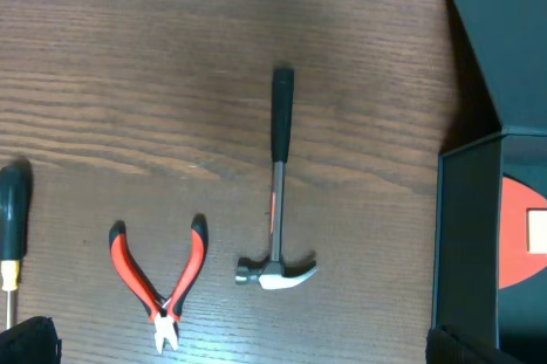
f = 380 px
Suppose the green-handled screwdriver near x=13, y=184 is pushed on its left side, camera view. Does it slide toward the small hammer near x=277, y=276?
yes
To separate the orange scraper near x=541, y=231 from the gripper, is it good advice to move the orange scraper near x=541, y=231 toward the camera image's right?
yes
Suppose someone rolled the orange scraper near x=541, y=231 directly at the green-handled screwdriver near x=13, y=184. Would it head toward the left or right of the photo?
left
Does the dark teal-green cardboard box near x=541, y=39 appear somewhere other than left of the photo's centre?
yes
